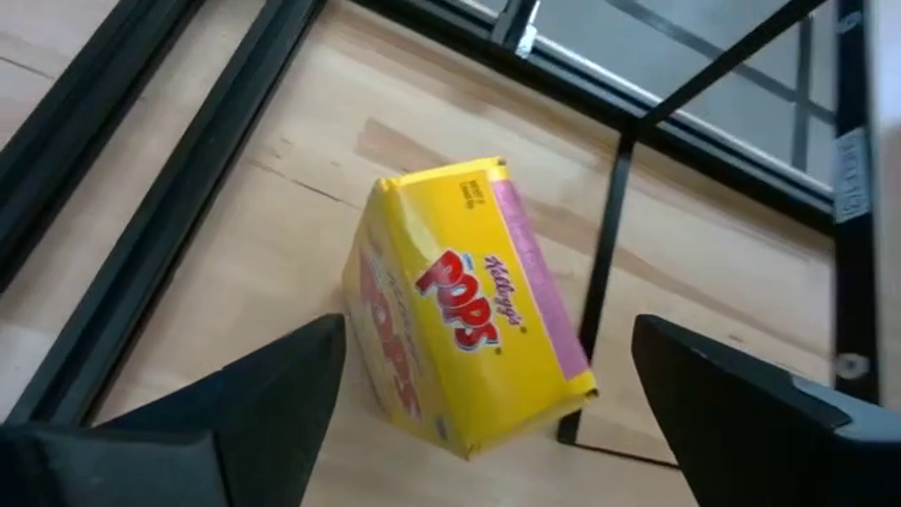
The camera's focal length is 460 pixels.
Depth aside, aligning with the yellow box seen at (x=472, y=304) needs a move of 6 millimetres to the left and 7 millimetres up.
